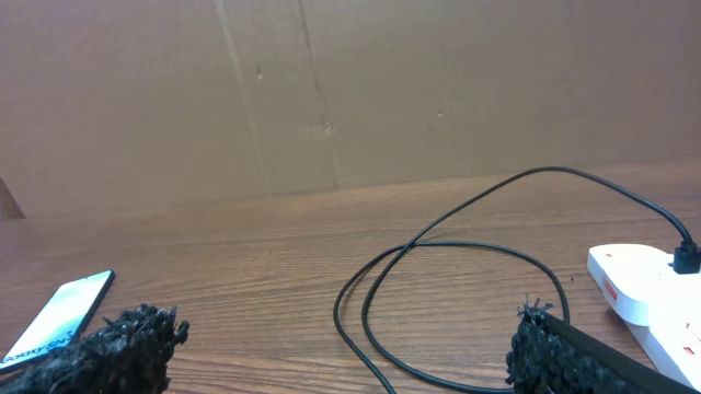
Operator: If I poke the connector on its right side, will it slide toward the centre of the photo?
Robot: Yes
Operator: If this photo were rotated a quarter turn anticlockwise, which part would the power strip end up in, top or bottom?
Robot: Top
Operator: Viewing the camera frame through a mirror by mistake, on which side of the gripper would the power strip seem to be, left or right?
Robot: Left
